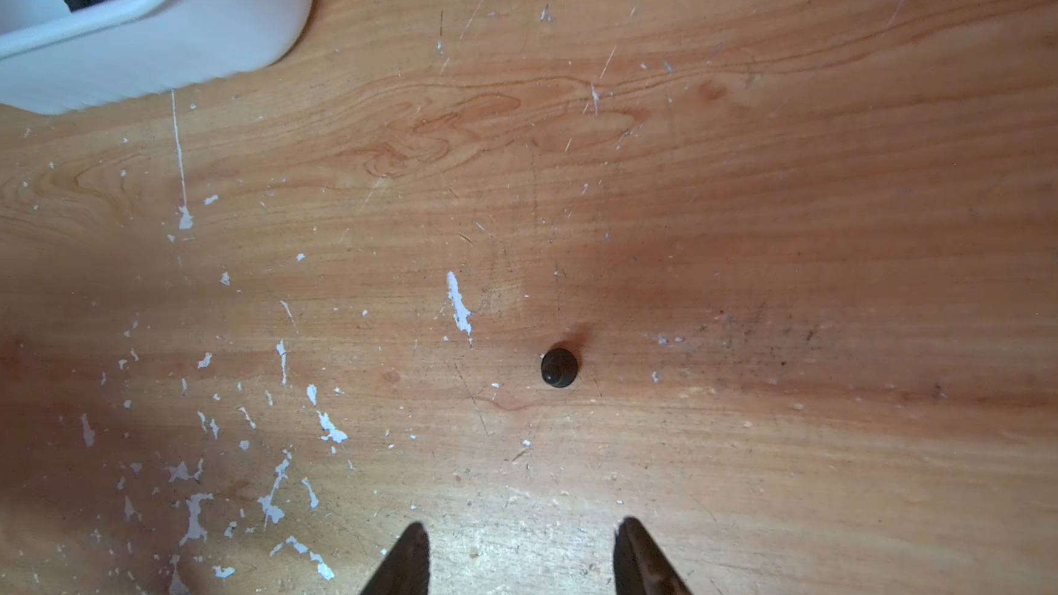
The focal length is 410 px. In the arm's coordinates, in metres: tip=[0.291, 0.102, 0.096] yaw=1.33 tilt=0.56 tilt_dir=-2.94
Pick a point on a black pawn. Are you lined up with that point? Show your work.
Black pawn: pixel (559, 366)
Spot straight below the gripper: (577, 445)
Gap right in the image ≈ -0.006 m
Gap up in the image ≈ 0.033 m
Image right, in the arm's axes = (cos(yaw), sin(yaw)) = (cos(1.33), sin(1.33)) = (0.238, 0.971)
Image up, in the arm's axes = (-sin(yaw), cos(yaw)) = (-0.971, 0.238)
Move = gap right · image right + gap up · image up = -0.006 · (0.238, 0.971) + 0.033 · (-0.971, 0.238) = (-0.033, 0.002) m
New position = tip + move = (0.291, 0.102) + (-0.033, 0.002) = (0.258, 0.104) m
Length of the move = √((-0.033)² + 0.002²) = 0.033 m
Lined up (within 0.02 m)? 0.033 ≥ 0.02, so no
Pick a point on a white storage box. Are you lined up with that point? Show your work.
White storage box: pixel (211, 19)
Spot straight below the gripper: (577, 445)
Gap right in the image ≈ -0.152 m
Gap up in the image ≈ 0.170 m
Image right, in the arm's axes = (cos(yaw), sin(yaw)) = (cos(1.33), sin(1.33)) = (0.238, 0.971)
Image up, in the arm's axes = (-sin(yaw), cos(yaw)) = (-0.971, 0.238)
Move = gap right · image right + gap up · image up = -0.152 · (0.238, 0.971) + 0.170 · (-0.971, 0.238) = (-0.201, -0.107) m
New position = tip + move = (0.291, 0.102) + (-0.201, -0.107) = (0.090, -0.005) m
Length of the move = √((-0.201)² + (-0.107)²) = 0.228 m
Lined up (within 0.02 m)? 0.228 ≥ 0.02, so no
